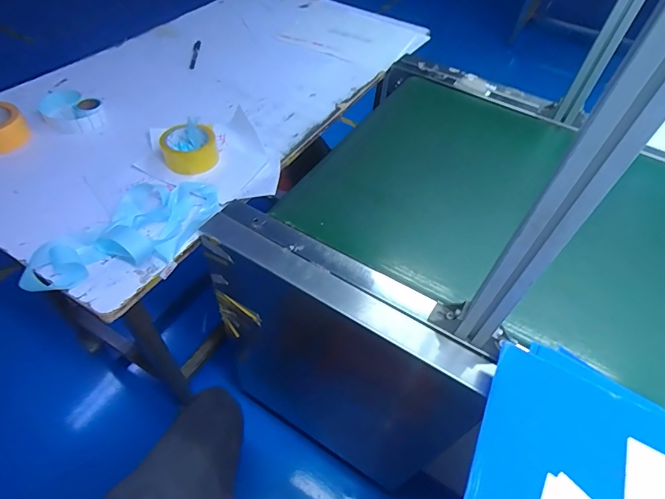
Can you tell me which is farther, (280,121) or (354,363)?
(354,363)

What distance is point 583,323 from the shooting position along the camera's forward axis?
0.817m

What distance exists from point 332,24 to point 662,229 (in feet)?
3.324

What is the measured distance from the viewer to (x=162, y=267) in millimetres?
606

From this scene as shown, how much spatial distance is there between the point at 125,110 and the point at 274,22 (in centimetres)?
51.9

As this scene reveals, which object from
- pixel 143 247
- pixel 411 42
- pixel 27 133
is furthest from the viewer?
pixel 411 42

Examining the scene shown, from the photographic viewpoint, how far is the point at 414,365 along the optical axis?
113.6cm

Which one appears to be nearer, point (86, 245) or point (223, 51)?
point (86, 245)

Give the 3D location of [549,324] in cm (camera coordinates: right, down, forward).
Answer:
(43.5, 15.0, 79.9)

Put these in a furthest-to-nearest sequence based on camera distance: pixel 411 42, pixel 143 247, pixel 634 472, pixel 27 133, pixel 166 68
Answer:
pixel 411 42
pixel 166 68
pixel 27 133
pixel 143 247
pixel 634 472

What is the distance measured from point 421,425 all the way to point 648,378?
1.791ft

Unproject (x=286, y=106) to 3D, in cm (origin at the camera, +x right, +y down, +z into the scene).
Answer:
(-10.5, -32.8, 91.1)

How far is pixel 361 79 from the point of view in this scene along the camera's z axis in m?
1.050

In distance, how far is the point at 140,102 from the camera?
3.022 ft

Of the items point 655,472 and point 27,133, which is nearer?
point 655,472

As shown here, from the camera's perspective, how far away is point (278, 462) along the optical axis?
1179mm

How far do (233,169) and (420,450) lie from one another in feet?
2.889

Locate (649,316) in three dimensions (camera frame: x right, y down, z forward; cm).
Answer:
(65.3, 13.9, 82.1)

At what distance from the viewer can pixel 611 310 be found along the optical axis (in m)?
0.832

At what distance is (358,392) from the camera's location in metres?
1.172

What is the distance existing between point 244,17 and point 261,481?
4.399 feet

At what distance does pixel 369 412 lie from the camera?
1156mm

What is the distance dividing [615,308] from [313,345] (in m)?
0.761
